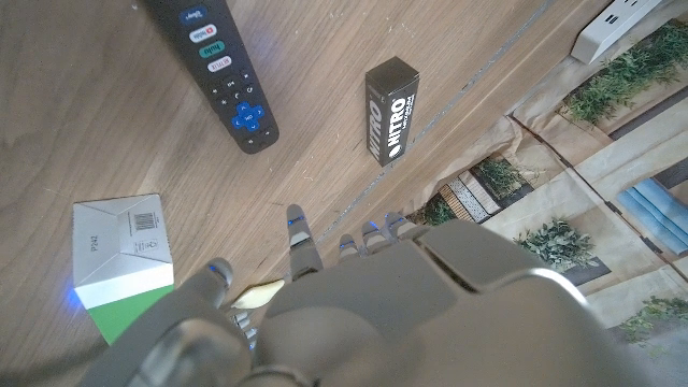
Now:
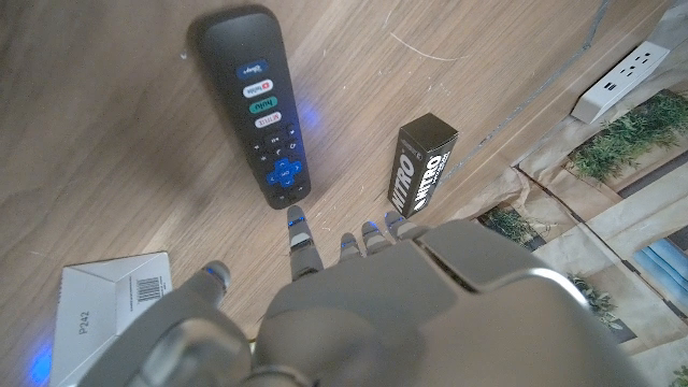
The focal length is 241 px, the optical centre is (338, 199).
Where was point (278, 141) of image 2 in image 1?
[234, 85]
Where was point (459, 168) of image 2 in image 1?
[442, 116]
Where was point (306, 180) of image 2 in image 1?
[272, 125]
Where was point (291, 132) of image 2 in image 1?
[245, 76]
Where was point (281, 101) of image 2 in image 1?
[228, 45]
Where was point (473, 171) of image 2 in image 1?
[460, 120]
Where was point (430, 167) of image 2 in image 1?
[395, 110]
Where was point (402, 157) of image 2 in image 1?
[371, 103]
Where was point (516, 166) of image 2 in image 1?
[510, 114]
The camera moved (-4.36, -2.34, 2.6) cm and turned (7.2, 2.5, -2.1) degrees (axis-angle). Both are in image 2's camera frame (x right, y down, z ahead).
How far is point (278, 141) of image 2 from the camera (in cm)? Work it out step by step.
In image 1: (234, 85)
Lens distortion: small, but non-square pixels can throw off triangulation
Estimated depth ~ 16.2 cm
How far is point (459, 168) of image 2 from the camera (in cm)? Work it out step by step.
In image 1: (442, 116)
Lens distortion: small, but non-square pixels can throw off triangulation
Estimated depth ~ 43.6 cm
